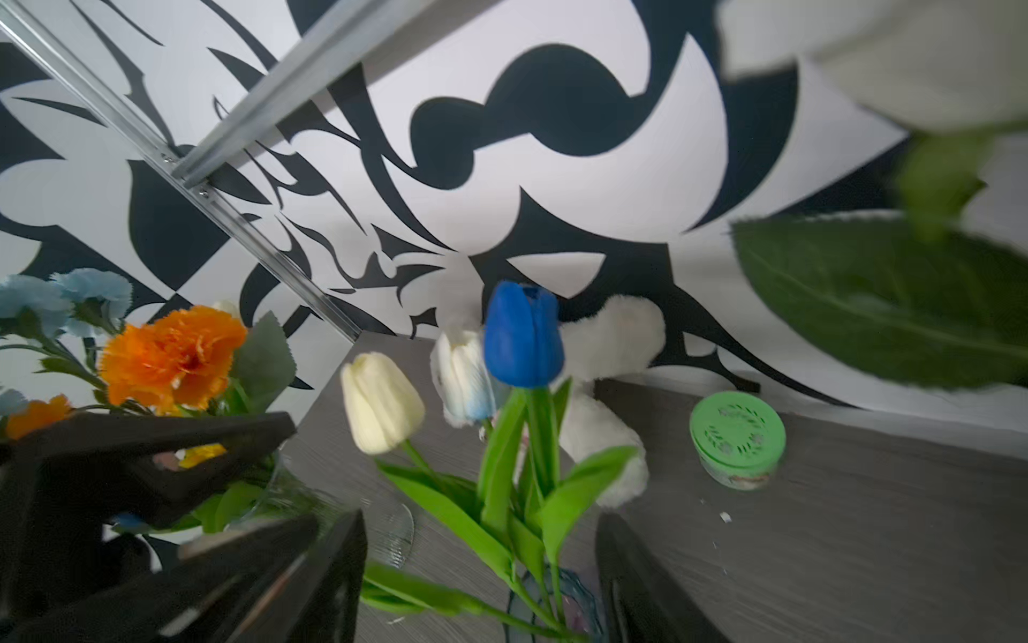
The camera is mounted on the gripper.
Edge to edge, the dark-blue tulip at (522, 346) spans 32 millimeters.
The camera depth at the round green-lidded tub at (737, 430) is 305 millimeters.
The camera's distance to the dark-blue tulip at (522, 346) comes out to 145 millimeters.
